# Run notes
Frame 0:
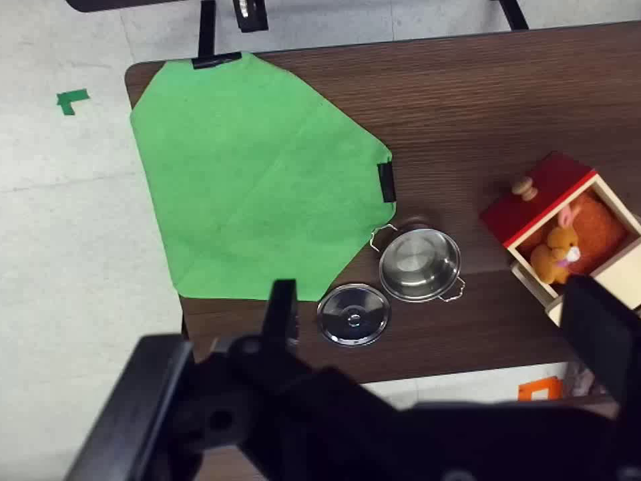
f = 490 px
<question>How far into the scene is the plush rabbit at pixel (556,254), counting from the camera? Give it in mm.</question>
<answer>Roughly 467 mm.</answer>
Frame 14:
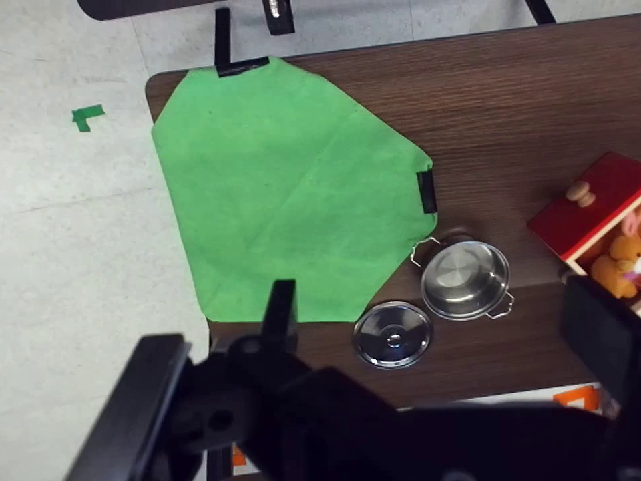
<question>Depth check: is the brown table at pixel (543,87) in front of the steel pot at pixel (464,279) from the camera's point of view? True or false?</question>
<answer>True.</answer>
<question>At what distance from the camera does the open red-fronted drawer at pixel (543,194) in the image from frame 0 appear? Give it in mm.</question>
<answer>Roughly 487 mm.</answer>
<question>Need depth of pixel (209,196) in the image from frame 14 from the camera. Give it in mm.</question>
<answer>Roughly 499 mm.</answer>
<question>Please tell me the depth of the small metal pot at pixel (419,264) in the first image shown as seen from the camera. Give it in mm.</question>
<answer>Roughly 585 mm.</answer>
